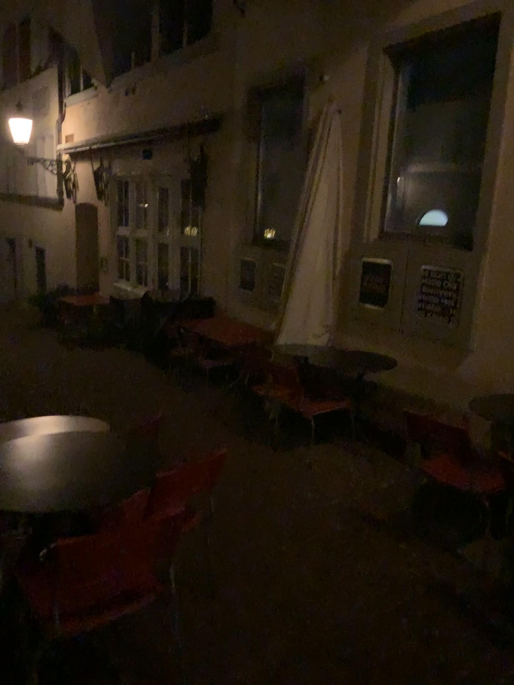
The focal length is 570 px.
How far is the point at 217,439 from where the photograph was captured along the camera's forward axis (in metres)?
4.69

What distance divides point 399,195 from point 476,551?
3050 mm

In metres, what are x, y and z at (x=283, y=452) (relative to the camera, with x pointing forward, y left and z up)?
(4.48, -0.22, -0.92)

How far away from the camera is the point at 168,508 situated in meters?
1.93

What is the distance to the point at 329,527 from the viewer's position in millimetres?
3340

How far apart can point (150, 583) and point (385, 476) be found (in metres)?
2.41

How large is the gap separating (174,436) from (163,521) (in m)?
2.84

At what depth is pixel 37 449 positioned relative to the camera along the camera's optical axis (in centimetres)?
242

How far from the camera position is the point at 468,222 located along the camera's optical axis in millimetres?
4223

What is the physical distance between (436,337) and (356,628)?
2527 mm

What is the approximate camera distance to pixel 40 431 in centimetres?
274

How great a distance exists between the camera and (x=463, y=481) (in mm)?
2818

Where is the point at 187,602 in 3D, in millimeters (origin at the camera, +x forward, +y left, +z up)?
(2629, 316, -1233)

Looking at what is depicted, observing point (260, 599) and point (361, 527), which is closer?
point (260, 599)

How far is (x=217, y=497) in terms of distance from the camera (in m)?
3.73

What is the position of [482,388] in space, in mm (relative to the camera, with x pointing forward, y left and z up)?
(4117, -1632, -383)

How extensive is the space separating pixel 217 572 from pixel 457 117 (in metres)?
3.66

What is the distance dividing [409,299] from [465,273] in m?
0.59

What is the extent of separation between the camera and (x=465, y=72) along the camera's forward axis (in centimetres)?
423
